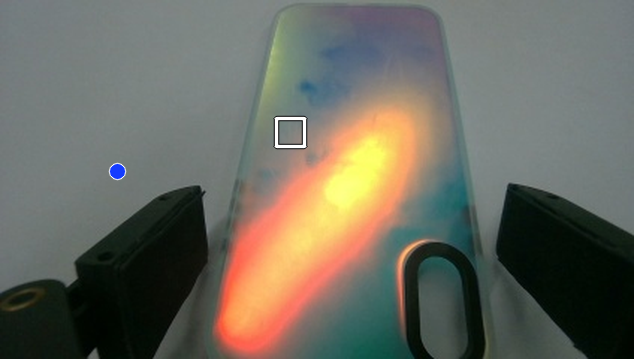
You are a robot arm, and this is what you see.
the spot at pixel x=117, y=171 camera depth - 11.6 cm
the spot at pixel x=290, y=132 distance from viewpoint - 12.0 cm
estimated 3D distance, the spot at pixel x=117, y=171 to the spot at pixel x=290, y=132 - 6.4 cm
